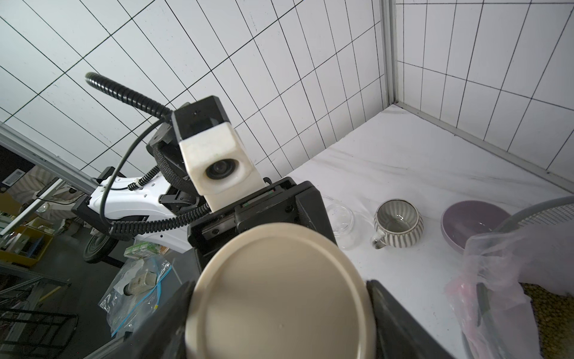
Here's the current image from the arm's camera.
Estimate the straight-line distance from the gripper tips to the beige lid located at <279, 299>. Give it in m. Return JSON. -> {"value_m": 0.017}
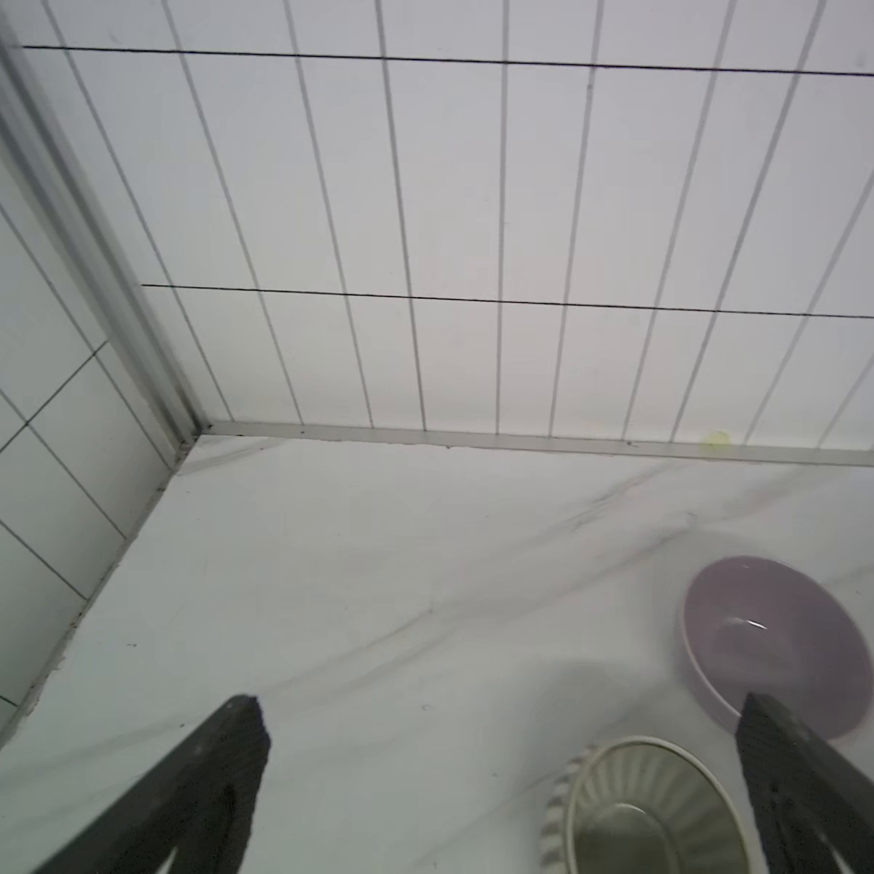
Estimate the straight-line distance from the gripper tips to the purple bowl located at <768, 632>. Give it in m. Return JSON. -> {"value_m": 0.328}
